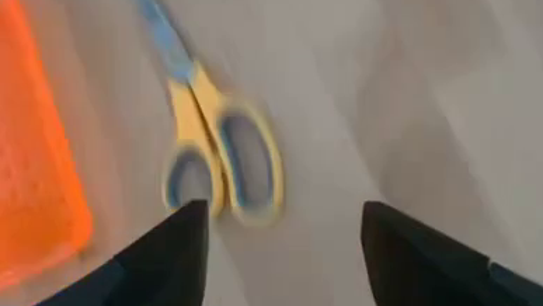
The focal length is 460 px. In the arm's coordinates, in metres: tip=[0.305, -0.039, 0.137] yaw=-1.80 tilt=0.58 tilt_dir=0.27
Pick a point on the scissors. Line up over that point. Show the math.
Scissors: pixel (208, 110)
Going straight down, the gripper lands at: (341, 217)
Error right in the image: about -0.076 m
Error up in the image: about 0.063 m
Image right, in the arm's axes = (cos(yaw), sin(yaw)) = (cos(-1.80), sin(-1.80)) = (-0.227, -0.974)
Image up, in the arm's axes = (-sin(yaw), cos(yaw)) = (0.974, -0.227)
Move = error right * image right + error up * image up = -0.076 * (-0.227, -0.974) + 0.063 * (0.974, -0.227) = (0.079, 0.060) m
New position = tip + move = (0.305, -0.039) + (0.079, 0.060) = (0.384, 0.021) m
Distance to move = sqrt(0.079^2 + 0.060^2) = 0.099 m
Already lined up (within 0.02 m)? 0.099 >= 0.02, so no
